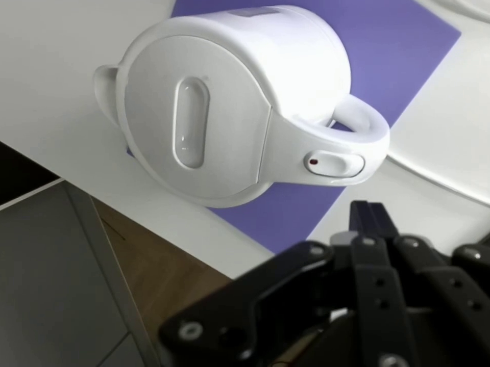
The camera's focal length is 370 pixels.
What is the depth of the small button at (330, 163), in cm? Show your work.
Real size ≈ 3.7 cm
Endpoints: (304, 160), (362, 168)
Size in the image = √((362 − 304)² + (168 − 160)²) = 59 px
Depth = focal length × real size ÷ size in the image = 370 × 3.7 ÷ 59 = 23.2 cm
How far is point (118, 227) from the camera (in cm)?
169.6
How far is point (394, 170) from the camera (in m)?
0.396
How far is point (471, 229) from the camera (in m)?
0.398
